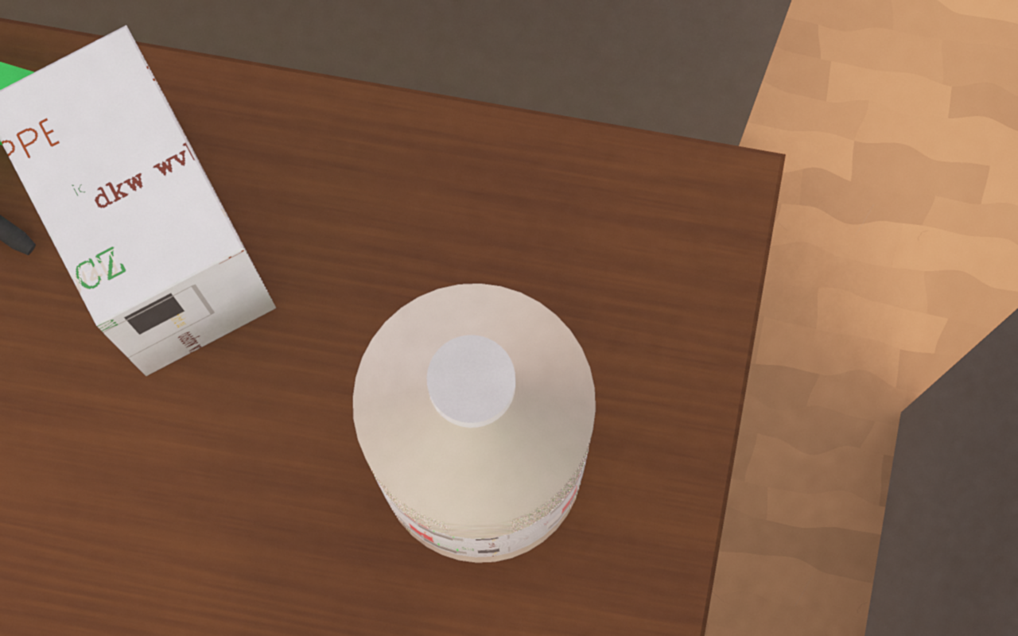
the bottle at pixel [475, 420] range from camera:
1.1 m
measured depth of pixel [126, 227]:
1.3 m
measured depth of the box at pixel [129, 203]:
1.3 m
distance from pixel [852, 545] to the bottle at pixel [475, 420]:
1.3 m
